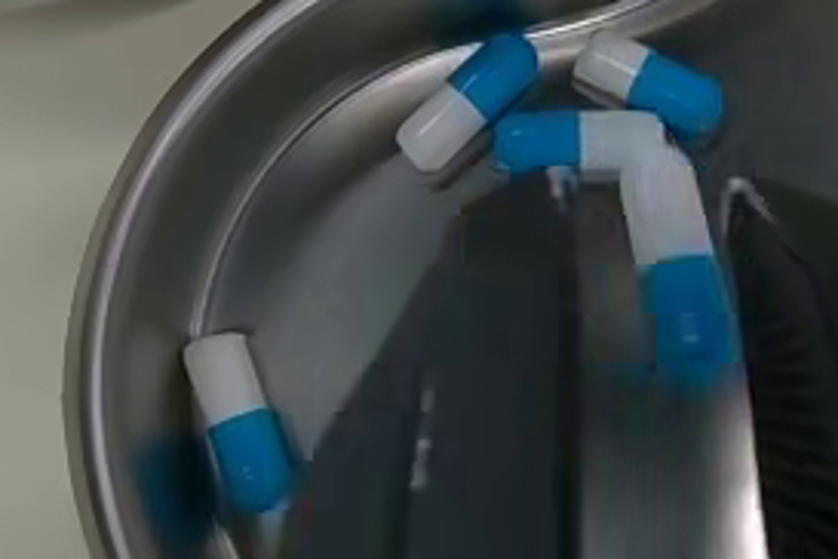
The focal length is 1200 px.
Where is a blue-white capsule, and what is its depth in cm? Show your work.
Position in the image: (240, 425)
Edge pixels: (215, 337), (268, 510)
Size in pixels = √((268 − 215)² + (510 − 337)²) = 181 px
True size ≈ 2.0 cm
Depth = focal length × true size ÷ size in pixels = 1200 × 2.0 ÷ 181 = 13.3 cm
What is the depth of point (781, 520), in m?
0.09
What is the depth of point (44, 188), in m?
0.15
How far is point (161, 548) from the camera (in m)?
0.12
